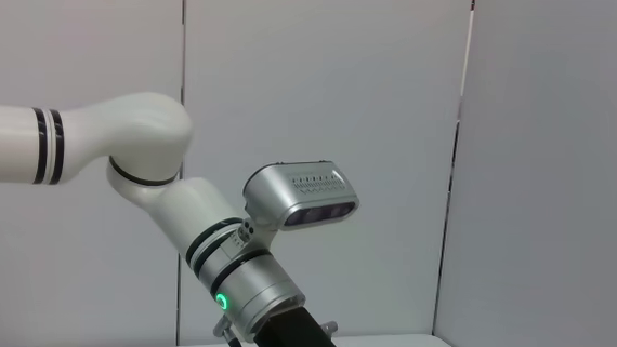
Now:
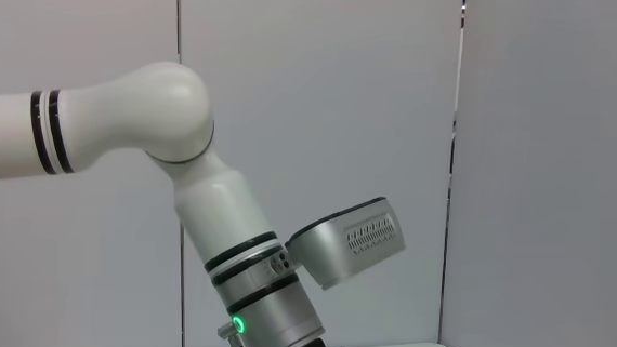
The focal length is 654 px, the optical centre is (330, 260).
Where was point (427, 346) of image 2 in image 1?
[420, 337]
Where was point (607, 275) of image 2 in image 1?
[605, 278]
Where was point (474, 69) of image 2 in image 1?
[482, 62]
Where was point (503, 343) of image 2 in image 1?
[497, 339]
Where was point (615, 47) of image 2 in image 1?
out of view
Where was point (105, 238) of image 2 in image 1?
[102, 218]
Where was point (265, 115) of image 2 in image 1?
[269, 100]
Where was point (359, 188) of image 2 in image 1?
[360, 178]
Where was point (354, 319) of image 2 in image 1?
[349, 308]
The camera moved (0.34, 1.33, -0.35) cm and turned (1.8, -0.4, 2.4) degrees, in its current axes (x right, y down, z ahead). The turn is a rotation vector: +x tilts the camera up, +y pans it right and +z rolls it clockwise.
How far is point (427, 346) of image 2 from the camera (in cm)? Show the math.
In image 1: (420, 337)
Lens distortion: small
With the camera's turn undone = (420, 337) rotated by (-1.8, 0.4, -2.4) degrees = (429, 354)
Parallax in y = 354 − 346 = 8 px, too small to triangulate
Depth by eye ≈ 103.2 cm
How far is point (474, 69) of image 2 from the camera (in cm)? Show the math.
In image 1: (482, 62)
Lens distortion: small
With the camera's turn undone = (482, 62) rotated by (-1.8, 0.4, -2.4) degrees = (477, 78)
Parallax in y = 78 − 69 = 9 px, too small to triangulate
Depth by eye ≈ 93.6 cm
